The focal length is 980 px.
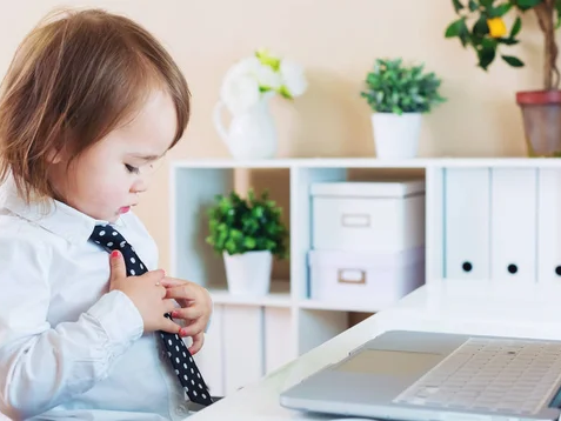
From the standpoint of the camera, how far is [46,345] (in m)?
1.08

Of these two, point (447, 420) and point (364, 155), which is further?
point (364, 155)

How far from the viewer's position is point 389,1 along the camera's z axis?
107 inches

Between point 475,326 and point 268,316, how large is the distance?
142cm

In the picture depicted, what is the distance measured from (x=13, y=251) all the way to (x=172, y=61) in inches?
12.6

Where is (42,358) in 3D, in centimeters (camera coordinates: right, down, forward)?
(-26, 16, 107)

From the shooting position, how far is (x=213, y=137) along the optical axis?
295cm

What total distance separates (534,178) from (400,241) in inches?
14.4

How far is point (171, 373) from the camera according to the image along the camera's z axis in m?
1.29

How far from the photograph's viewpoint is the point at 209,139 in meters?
2.96

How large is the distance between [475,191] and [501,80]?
1.17 feet

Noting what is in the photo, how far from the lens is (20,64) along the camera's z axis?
47.0 inches

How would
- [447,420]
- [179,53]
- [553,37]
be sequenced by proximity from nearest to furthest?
[447,420]
[553,37]
[179,53]

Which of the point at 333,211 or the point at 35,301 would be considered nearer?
the point at 35,301

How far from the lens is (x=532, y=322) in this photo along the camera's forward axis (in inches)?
50.4

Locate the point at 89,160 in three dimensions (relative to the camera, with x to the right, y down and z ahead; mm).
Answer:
(-229, -60, 1174)

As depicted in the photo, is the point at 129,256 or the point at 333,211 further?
the point at 333,211

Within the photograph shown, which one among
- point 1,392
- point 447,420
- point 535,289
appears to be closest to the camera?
point 447,420

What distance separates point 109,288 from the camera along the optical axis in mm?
1234

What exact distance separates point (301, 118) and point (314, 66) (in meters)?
0.15

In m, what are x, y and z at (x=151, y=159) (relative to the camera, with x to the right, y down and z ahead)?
(-0.16, -0.06, 1.20)

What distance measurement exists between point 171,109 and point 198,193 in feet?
5.01

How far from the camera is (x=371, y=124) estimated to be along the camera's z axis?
275cm
